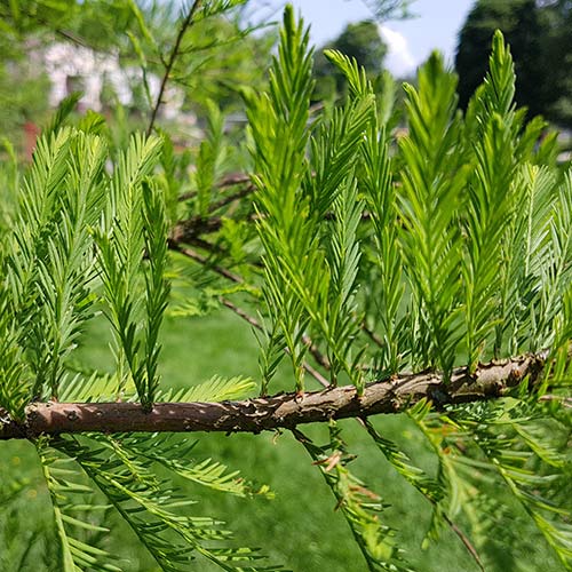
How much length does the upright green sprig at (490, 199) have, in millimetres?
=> 92 millimetres
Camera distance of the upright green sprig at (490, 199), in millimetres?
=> 253 millimetres
